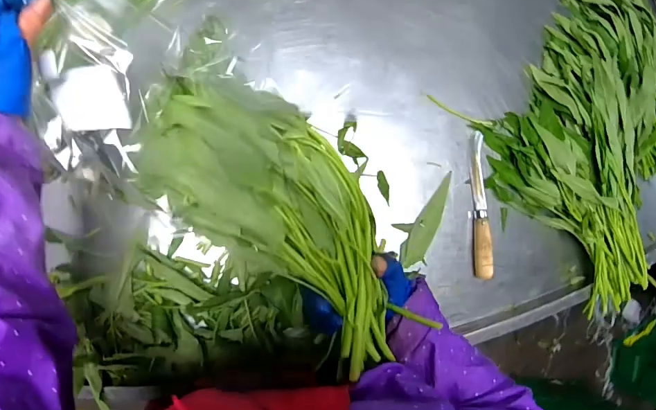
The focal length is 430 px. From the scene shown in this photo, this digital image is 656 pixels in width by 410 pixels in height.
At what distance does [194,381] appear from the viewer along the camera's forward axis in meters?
0.49

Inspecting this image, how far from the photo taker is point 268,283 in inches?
20.81

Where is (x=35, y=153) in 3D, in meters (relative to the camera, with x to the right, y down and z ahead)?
(-0.229, -0.034, 0.278)

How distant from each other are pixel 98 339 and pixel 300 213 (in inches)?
13.47

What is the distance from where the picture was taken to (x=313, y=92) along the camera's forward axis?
21.69 inches

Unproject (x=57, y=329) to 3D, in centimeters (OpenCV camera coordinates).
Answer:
(-22.4, 11.8, 30.4)

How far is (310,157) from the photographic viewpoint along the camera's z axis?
364 millimetres

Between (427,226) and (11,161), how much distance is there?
0.50 meters

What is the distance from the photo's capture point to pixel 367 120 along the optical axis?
1.857 feet

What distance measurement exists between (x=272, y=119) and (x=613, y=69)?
570mm

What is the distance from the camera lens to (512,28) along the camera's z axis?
59.1 cm

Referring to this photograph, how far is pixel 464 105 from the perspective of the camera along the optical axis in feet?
1.91

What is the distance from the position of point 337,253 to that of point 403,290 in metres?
0.10

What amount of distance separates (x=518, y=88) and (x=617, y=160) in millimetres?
195

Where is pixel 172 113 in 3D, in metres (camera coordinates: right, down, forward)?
(-0.137, -0.079, 0.352)

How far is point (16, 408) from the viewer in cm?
21.9

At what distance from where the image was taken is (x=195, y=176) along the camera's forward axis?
1.148 ft
